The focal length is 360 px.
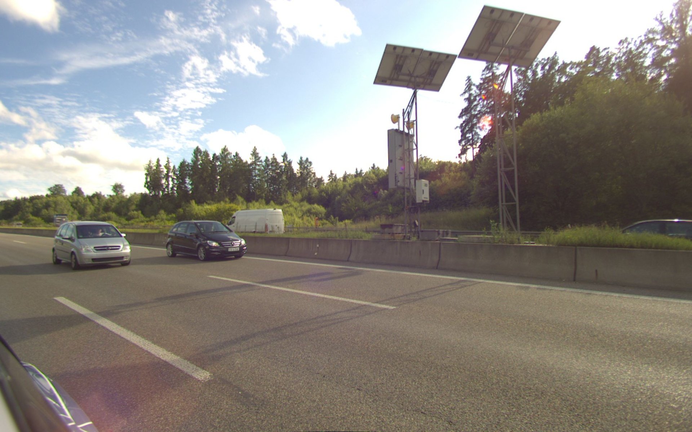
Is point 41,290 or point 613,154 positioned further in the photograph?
point 613,154

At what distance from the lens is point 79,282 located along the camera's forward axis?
945 cm

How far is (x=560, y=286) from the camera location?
7741 millimetres

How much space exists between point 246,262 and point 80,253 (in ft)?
18.7

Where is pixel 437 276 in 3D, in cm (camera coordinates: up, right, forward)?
(-158, 253, 946)

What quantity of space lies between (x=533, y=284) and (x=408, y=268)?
383cm

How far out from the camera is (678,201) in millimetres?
25190

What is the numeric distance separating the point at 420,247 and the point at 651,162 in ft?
74.2

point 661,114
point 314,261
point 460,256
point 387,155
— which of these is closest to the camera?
point 460,256

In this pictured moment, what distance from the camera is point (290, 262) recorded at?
43.3 feet

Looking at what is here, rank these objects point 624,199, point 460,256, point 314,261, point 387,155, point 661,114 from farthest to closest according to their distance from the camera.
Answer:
point 624,199 → point 661,114 → point 314,261 → point 387,155 → point 460,256

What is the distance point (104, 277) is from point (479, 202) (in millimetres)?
31671

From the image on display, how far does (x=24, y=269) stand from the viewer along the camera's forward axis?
40.8 ft

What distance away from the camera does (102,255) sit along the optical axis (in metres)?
13.1

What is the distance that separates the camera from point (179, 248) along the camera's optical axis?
49.3 feet

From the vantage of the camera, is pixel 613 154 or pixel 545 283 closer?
pixel 545 283

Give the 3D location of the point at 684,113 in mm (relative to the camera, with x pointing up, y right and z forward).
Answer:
(6571, 22866, 23915)

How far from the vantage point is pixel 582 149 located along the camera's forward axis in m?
25.3

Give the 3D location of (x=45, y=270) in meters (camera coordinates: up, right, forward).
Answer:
(-1.86, -10.15, 12.39)

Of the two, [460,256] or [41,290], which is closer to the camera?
[41,290]

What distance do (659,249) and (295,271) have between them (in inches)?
346

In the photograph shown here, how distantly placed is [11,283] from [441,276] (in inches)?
439

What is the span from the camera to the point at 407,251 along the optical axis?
38.2 ft
